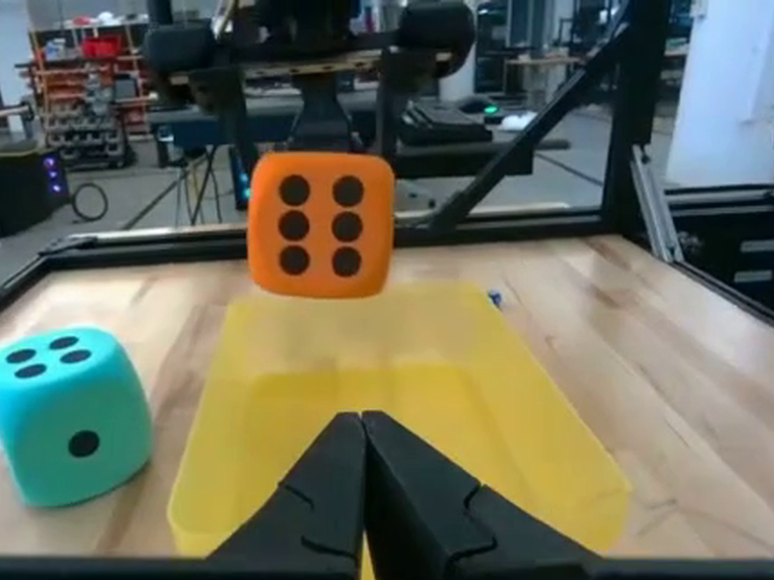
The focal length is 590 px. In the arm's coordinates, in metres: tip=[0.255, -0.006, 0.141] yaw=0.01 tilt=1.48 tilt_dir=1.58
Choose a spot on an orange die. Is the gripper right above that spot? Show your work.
Orange die: pixel (322, 192)
Spot straight below the gripper: below the picture
Error right in the picture ≈ -0.004 m
Error up in the picture ≈ 0.230 m
Picture right, in the arm's axes = (cos(yaw), sin(yaw)) = (cos(0.01), sin(0.01)) = (1.000, 0.010)
Picture up, in the arm's axes = (-sin(yaw), cos(yaw)) = (-0.010, 1.000)
Move = error right × picture right + error up × picture up = -0.004 × (1.000, 0.010) + 0.230 × (-0.010, 1.000) = (-0.006, 0.230) m
New position = tip + move = (0.255, -0.006) + (-0.006, 0.230) = (0.249, 0.224) m
Distance to move = √((-0.006)² + 0.230²) = 0.230 m
Lined up (within 0.02 m)? 0.230 ≥ 0.02, so no
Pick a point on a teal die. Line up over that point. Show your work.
Teal die: pixel (60, 387)
Spot straight below the gripper: below the picture
Error right in the picture ≈ -0.154 m
Error up in the picture ≈ 0.185 m
Picture right, in the arm's axes = (cos(yaw), sin(yaw)) = (cos(0.01), sin(0.01)) = (1.000, 0.010)
Picture up, in the arm's axes = (-sin(yaw), cos(yaw)) = (-0.010, 1.000)
Move = error right × picture right + error up × picture up = -0.154 × (1.000, 0.010) + 0.185 × (-0.010, 1.000) = (-0.156, 0.183) m
New position = tip + move = (0.255, -0.006) + (-0.156, 0.183) = (0.099, 0.177) m
Distance to move = √((-0.156)² + 0.183²) = 0.240 m
Lined up before moving (within 0.02 m)? 0.240 ≥ 0.02, so no
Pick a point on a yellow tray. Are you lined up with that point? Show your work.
Yellow tray: pixel (415, 353)
Spot straight below the gripper: below the picture
Error right in the picture ≈ 0.062 m
Error up in the picture ≈ 0.331 m
Picture right, in the arm's axes = (cos(yaw), sin(yaw)) = (cos(0.01), sin(0.01)) = (1.000, 0.010)
Picture up, in the arm's axes = (-sin(yaw), cos(yaw)) = (-0.010, 1.000)
Move = error right × picture right + error up × picture up = 0.062 × (1.000, 0.010) + 0.331 × (-0.010, 1.000) = (0.059, 0.332) m
New position = tip + move = (0.255, -0.006) + (0.059, 0.332) = (0.314, 0.326) m
Distance to move = √(0.059² + 0.332²) = 0.337 m
Lined up (within 0.02 m)? 0.337 ≥ 0.02, so no
